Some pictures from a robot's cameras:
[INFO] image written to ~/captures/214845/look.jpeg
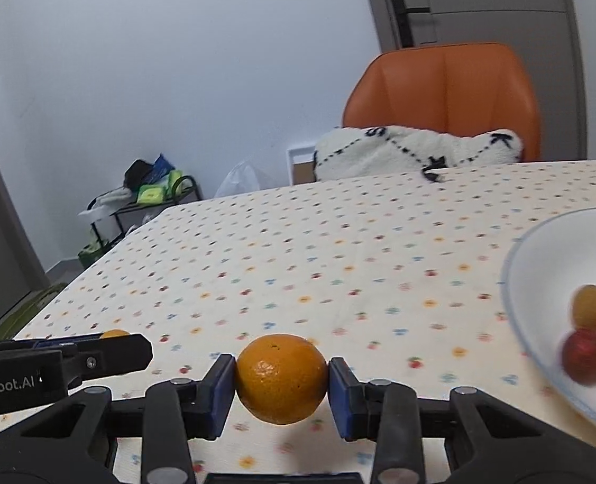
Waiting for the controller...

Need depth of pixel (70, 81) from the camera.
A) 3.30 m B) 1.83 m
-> B
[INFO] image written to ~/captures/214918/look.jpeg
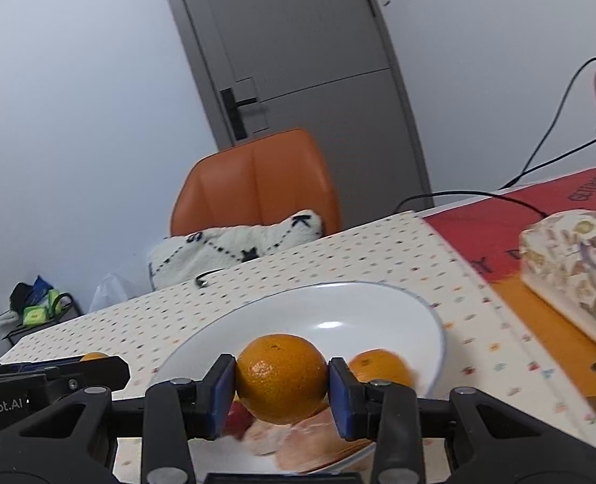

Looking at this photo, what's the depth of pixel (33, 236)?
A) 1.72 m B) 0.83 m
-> A
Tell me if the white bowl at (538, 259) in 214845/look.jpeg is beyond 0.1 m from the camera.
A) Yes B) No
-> A
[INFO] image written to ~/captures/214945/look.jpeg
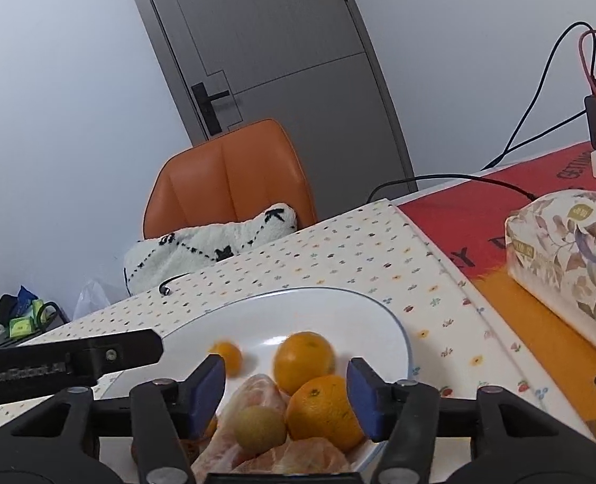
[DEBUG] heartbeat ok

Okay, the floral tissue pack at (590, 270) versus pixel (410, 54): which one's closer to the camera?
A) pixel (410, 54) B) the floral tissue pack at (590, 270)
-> B
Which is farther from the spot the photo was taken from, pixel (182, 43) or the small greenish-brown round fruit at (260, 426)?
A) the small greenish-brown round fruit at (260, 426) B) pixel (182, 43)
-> B
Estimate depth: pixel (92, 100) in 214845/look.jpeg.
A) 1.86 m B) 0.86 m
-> A
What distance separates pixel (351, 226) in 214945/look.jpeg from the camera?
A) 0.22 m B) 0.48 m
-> B
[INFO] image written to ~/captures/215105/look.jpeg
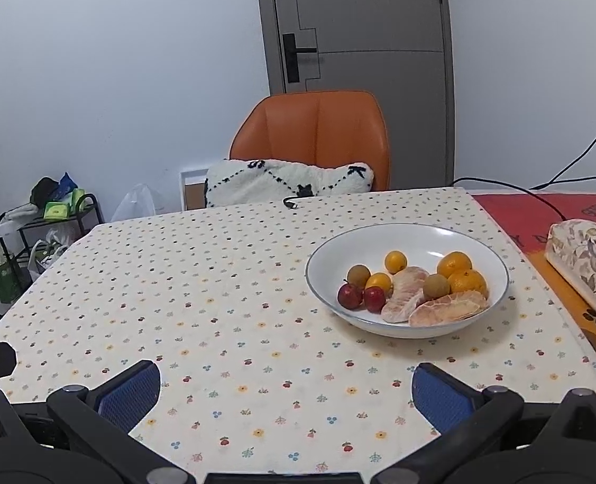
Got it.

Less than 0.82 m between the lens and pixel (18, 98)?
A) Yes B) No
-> B
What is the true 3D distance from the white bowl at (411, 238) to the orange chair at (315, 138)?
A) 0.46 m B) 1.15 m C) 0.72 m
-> C
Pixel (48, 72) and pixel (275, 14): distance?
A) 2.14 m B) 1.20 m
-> B
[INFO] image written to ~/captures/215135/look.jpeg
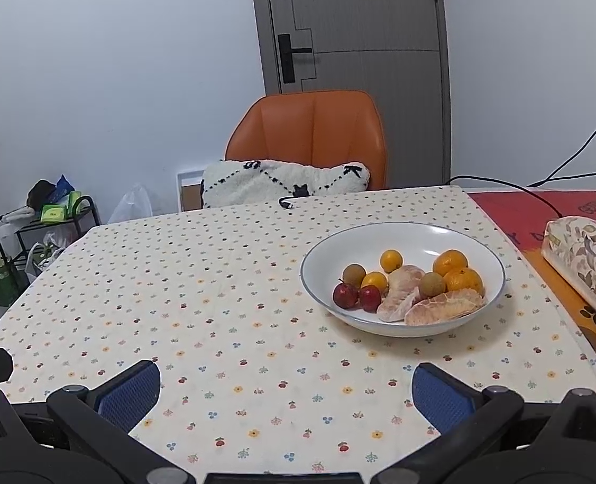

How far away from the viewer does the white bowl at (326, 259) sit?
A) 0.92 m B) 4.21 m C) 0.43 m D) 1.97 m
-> C
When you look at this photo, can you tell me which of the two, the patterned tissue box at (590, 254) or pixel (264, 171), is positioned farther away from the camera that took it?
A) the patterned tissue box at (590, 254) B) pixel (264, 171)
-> B
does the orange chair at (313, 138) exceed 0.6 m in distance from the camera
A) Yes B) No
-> A
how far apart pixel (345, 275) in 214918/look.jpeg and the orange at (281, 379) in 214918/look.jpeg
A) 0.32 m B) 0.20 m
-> A
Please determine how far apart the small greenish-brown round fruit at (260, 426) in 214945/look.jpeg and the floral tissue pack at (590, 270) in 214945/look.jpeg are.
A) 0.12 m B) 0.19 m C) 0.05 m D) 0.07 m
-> B
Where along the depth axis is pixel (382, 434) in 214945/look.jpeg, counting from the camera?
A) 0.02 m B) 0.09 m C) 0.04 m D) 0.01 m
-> B
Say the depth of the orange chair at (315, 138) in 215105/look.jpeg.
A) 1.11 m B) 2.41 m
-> A
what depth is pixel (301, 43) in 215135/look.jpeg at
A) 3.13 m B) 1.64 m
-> B
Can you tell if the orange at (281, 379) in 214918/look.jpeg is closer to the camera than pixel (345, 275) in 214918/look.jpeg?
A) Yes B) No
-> A
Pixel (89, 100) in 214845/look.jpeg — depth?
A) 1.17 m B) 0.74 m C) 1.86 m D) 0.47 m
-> C
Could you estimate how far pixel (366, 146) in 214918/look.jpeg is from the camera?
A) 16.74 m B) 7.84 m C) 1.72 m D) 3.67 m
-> C
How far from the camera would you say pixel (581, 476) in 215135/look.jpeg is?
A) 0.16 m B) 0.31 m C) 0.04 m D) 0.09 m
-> C
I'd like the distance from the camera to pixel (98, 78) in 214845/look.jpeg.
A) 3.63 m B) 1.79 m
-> B
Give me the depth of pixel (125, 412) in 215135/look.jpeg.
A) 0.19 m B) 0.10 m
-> B
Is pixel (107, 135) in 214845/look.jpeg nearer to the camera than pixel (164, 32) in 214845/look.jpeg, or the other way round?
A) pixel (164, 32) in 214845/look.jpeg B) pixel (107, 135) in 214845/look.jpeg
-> A
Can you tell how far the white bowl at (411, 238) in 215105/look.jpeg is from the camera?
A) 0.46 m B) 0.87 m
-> A
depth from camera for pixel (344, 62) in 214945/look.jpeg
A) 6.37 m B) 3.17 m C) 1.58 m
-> C
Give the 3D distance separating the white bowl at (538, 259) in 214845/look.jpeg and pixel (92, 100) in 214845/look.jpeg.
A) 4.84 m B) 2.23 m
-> B
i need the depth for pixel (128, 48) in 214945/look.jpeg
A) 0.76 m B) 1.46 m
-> B
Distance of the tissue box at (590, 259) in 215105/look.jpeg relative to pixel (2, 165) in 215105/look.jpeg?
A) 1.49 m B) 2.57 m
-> B
